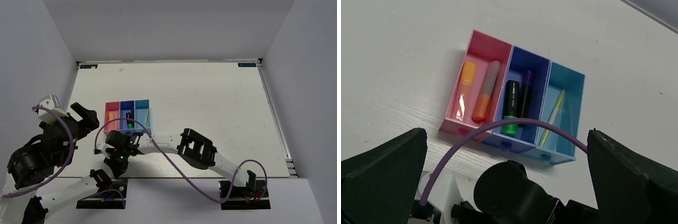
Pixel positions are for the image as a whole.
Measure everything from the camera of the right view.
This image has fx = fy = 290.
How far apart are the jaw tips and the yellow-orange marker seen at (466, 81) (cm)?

37.5 cm

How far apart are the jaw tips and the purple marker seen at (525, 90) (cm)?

39.5 cm

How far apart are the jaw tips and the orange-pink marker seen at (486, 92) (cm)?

37.1 cm

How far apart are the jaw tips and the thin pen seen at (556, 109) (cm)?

43.0 cm

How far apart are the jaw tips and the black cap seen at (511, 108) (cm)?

37.5 cm

